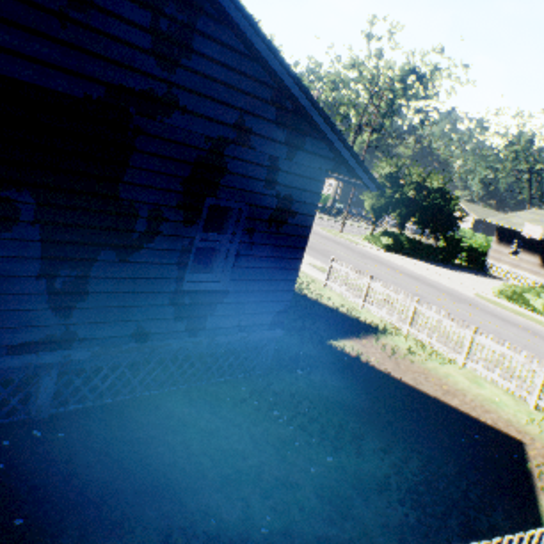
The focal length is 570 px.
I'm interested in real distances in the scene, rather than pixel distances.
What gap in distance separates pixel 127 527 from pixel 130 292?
3333 mm

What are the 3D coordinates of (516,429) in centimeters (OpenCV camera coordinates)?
(565, 359, 1299)

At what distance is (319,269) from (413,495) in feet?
58.4

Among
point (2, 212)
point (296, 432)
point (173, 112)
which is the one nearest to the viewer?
point (2, 212)

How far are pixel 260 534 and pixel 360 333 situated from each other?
1091 cm

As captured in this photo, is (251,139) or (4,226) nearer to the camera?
(4,226)

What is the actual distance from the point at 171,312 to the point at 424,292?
21.6 metres

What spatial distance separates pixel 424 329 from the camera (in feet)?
60.3

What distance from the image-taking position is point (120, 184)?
312 inches

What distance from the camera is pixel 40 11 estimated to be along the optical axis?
6.39 meters

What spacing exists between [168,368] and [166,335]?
1.75 meters

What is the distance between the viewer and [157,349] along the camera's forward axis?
9400mm

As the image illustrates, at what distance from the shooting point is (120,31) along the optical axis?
7.15 meters

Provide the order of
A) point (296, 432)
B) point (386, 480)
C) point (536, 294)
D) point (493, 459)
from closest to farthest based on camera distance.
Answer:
point (386, 480)
point (296, 432)
point (493, 459)
point (536, 294)

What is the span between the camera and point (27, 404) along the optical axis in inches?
322

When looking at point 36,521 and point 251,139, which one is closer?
point 36,521

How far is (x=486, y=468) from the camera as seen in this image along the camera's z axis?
34.5 feet

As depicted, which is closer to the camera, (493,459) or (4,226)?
(4,226)

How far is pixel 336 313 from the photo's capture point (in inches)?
757

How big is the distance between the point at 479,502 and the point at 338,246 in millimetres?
29394

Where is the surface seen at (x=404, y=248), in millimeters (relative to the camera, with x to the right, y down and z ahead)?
(11081, -2088, 46548)

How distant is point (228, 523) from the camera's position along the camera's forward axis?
7142 mm

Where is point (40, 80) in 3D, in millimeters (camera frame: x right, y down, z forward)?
(-2673, -2234, 6662)
